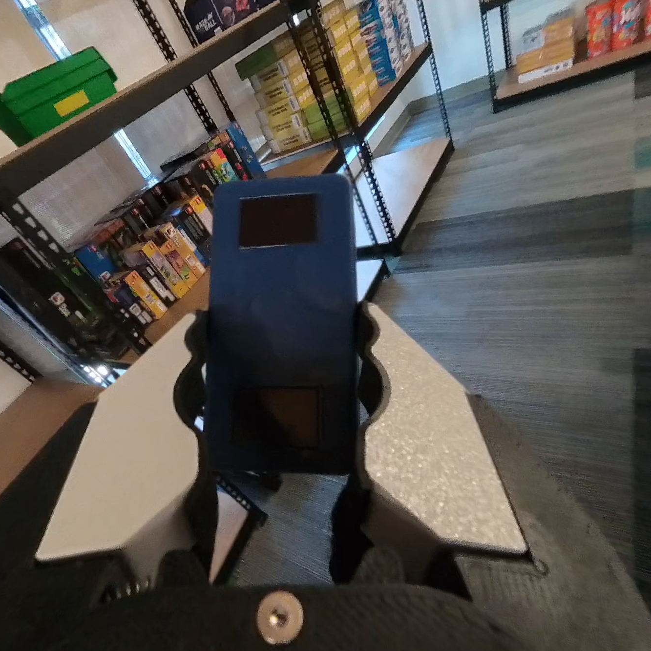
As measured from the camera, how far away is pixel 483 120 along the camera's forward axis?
302.3 centimetres

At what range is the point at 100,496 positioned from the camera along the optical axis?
64 mm

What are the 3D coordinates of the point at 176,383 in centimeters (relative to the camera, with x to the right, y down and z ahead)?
(-3.7, 1.4, 9.2)

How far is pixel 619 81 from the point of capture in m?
2.603

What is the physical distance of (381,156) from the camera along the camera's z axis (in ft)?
10.749

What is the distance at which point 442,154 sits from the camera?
2654 mm

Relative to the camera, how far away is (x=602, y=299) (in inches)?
56.85

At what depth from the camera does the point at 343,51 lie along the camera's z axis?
1846 millimetres

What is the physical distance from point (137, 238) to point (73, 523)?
1.339 meters

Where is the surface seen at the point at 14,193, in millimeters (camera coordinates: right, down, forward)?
(-603, -254, 708)

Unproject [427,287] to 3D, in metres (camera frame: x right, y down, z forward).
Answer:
(0.438, -0.167, 1.859)

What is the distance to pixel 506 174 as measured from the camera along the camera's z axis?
232.7 cm

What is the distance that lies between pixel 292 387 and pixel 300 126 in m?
2.020

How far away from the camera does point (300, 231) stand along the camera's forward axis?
0.471 feet
